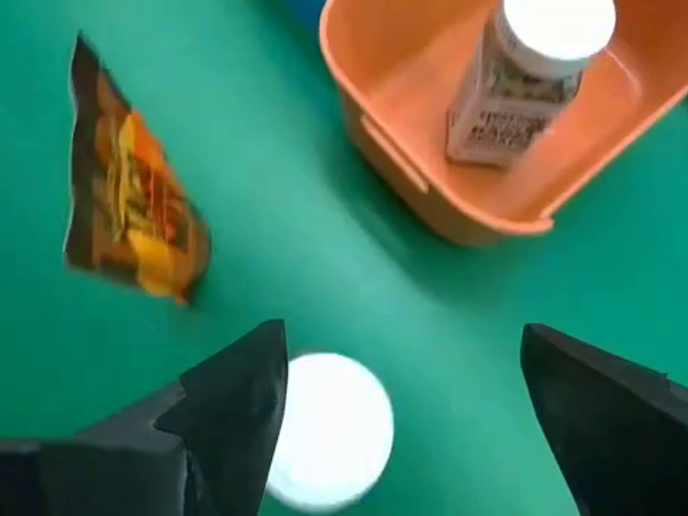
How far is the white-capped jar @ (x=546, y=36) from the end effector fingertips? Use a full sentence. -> The gap between the jaw tips and the white-capped jar is about 0.136m.
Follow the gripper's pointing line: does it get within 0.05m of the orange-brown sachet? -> No.
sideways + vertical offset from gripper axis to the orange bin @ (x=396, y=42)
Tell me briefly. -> Move the gripper 0.006m to the right and 0.080m up.
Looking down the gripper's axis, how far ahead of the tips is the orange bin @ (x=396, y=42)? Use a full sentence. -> Ignoring sideways offset, the orange bin is ahead of the fingertips along the approach axis by 0.201m.
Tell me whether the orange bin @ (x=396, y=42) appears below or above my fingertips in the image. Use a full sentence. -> The orange bin @ (x=396, y=42) appears above the fingertips in the image.
